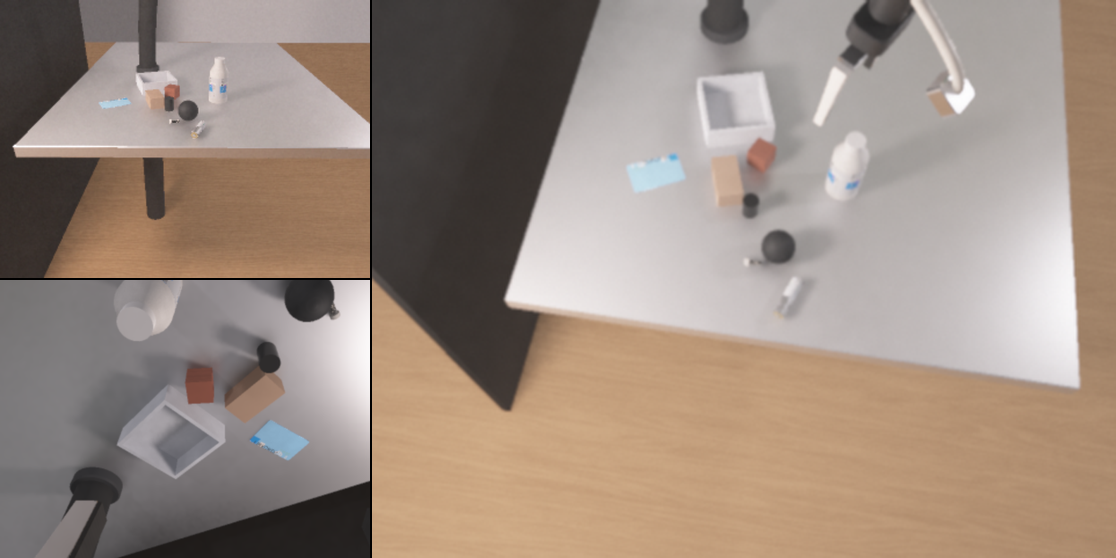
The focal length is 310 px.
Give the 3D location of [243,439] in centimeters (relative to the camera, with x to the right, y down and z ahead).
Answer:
(9.7, 3.3, 50.7)

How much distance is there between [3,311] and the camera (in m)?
0.404

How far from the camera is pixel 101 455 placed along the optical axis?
1.829 feet

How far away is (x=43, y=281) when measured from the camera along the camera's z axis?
0.374 m

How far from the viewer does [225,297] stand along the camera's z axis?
0.362 m

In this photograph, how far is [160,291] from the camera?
0.899 ft

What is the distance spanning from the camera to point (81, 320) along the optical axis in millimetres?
401

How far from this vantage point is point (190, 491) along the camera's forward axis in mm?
606

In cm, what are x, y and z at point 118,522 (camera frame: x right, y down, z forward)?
(-13.7, 21.7, 68.8)

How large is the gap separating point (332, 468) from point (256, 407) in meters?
0.225

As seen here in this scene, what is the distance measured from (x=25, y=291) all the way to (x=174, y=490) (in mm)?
399

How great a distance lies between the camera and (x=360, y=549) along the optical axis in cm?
63.7

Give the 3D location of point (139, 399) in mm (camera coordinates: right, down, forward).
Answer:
(-66, -29, 473)

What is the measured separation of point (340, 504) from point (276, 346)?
1.699 feet

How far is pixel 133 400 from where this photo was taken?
1.558 feet
